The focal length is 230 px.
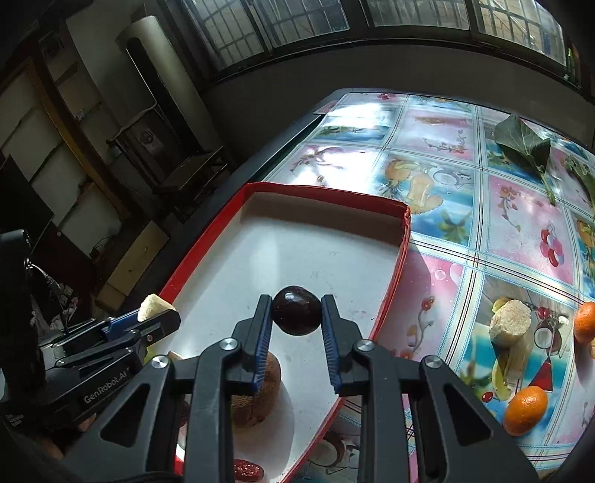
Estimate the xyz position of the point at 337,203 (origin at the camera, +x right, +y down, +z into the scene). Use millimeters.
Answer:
(42, -42, 222)

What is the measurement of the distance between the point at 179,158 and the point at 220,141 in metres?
0.428

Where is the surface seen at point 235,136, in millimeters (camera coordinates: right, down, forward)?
(-482, -880, 1661)

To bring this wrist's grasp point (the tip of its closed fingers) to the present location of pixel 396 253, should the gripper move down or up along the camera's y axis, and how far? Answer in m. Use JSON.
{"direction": "up", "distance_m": 0.029}

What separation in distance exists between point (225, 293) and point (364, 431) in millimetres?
191

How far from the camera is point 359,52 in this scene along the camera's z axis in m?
0.782

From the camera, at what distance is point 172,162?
1347mm

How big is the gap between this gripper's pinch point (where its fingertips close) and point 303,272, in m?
0.074

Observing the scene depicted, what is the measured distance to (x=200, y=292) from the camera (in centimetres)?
22.6

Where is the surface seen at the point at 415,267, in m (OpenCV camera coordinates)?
(0.100, 0.019, 0.170)

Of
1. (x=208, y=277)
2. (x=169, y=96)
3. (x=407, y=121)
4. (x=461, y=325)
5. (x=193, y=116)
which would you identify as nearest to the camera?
(x=461, y=325)

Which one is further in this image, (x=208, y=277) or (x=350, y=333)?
(x=208, y=277)

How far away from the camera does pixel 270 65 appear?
1058mm

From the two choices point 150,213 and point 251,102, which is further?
point 150,213

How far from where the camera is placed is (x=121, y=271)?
1233 millimetres

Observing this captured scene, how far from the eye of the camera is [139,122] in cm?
106.5

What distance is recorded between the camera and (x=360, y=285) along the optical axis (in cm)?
17.6

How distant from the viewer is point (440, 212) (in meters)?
0.192

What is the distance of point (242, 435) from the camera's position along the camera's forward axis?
12.5 centimetres

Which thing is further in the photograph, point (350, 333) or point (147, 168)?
point (147, 168)

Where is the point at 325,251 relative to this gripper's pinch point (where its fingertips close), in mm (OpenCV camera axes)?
(27, -31, 78)

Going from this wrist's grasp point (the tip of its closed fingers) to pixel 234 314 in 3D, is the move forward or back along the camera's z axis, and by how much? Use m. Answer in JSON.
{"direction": "forward", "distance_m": 0.067}

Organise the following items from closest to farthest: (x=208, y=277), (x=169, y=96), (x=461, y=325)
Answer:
(x=461, y=325) → (x=208, y=277) → (x=169, y=96)

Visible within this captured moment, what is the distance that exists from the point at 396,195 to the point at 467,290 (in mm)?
125

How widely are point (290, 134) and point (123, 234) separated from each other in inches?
66.42

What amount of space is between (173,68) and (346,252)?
181.6cm
